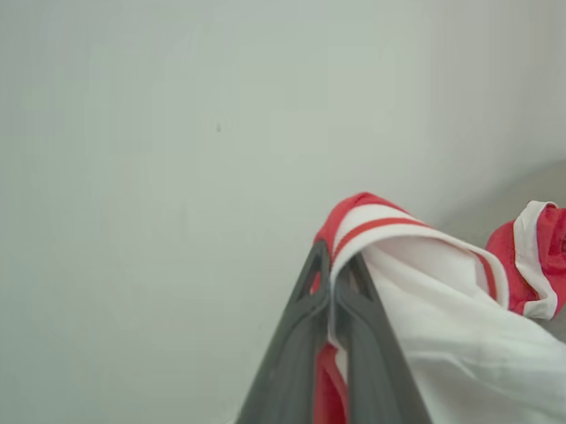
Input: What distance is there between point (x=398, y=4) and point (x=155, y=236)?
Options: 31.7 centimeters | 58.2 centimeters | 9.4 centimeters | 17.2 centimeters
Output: 58.2 centimeters
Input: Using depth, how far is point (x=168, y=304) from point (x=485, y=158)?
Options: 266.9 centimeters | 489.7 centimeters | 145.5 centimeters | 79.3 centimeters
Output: 79.3 centimeters
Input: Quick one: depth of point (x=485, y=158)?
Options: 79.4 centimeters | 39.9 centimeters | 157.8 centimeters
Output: 79.4 centimeters
